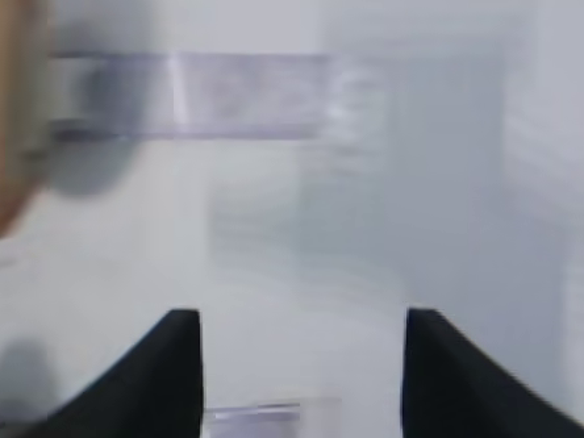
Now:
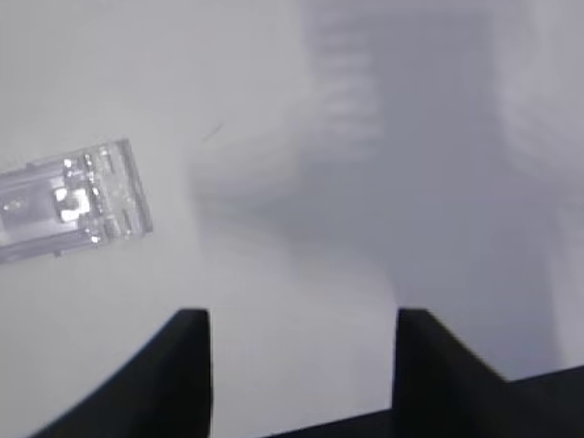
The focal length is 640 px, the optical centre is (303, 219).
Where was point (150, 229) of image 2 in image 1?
out of view
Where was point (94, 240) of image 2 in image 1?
out of view
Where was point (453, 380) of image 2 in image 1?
on the gripper
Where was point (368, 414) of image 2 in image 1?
out of view
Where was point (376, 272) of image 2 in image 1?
out of view
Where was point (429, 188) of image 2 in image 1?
out of view
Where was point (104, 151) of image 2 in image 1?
out of view
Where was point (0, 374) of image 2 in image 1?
out of view
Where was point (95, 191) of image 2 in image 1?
out of view
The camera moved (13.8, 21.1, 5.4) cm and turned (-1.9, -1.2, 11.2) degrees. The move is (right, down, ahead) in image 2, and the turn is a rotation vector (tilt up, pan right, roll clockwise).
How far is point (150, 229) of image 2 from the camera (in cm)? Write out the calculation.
In image 1: out of view, so can't triangulate
Depth by eye ≈ 25.3 cm
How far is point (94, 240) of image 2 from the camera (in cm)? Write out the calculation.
In image 1: out of view, so can't triangulate
Depth by eye ≈ 25.1 cm
